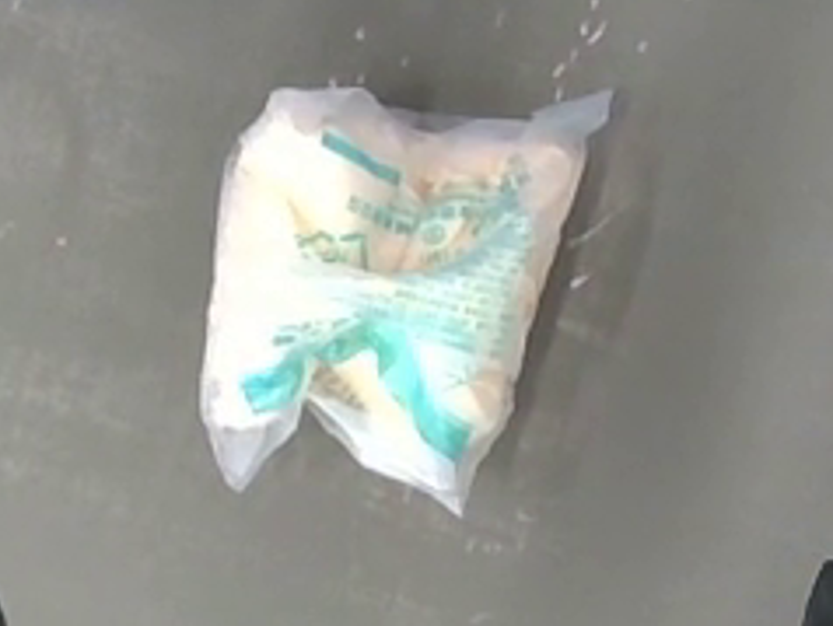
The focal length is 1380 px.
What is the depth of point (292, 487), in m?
0.34
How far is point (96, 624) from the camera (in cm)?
35.2
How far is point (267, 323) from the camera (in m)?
0.29
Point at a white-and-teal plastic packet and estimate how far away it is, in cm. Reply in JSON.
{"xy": [383, 236], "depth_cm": 29.8}
